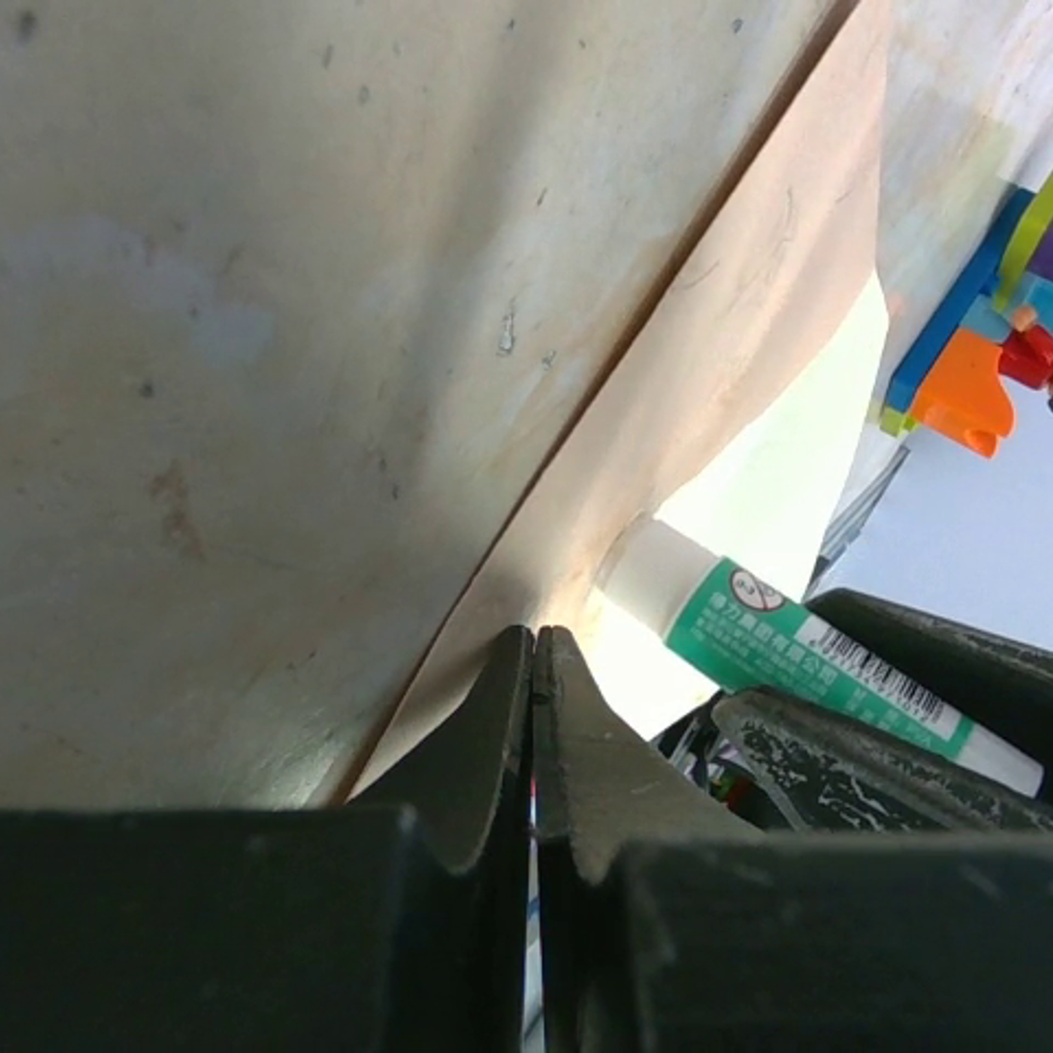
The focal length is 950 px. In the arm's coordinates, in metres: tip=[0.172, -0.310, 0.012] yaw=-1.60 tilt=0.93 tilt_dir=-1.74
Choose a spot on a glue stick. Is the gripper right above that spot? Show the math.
Glue stick: at (733, 626)
Spot straight below the gripper: (515, 637)
Offset right in the image ≈ 0.025 m
Offset up in the image ≈ -0.003 m
Image right, in the arm's axes = (cos(yaw), sin(yaw)) = (cos(-1.60), sin(-1.60)) = (-0.029, -1.000)
Image up, in the arm's axes = (-sin(yaw), cos(yaw)) = (1.000, -0.029)
Move = offset right × image right + offset up × image up = 0.025 × (-0.029, -1.000) + (-0.003) × (1.000, -0.029) = (-0.004, -0.025) m
New position = tip + move = (0.172, -0.310) + (-0.004, -0.025) = (0.168, -0.335) m
Length of the move = √((-0.004)² + (-0.025)²) = 0.025 m
Lined up (within 0.02 m)? 0.025 ≥ 0.02, so no
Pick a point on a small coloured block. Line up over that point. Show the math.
Small coloured block: at (1032, 231)
Spot straight below the gripper: (515, 637)
Offset right in the image ≈ 0.291 m
Offset up in the image ≈ -0.097 m, ignoring height (the point only appears above the landing spot because of the viewpoint)
Image right, in the arm's axes = (cos(yaw), sin(yaw)) = (cos(-1.60), sin(-1.60)) = (-0.029, -1.000)
Image up, in the arm's axes = (-sin(yaw), cos(yaw)) = (1.000, -0.029)
Move = offset right × image right + offset up × image up = 0.291 × (-0.029, -1.000) + (-0.097) × (1.000, -0.029) = (-0.105, -0.288) m
New position = tip + move = (0.172, -0.310) + (-0.105, -0.288) = (0.067, -0.598) m
Length of the move = √((-0.105)² + (-0.288)²) = 0.307 m
Lined up before the move (within 0.02 m)? 0.307 ≥ 0.02, so no
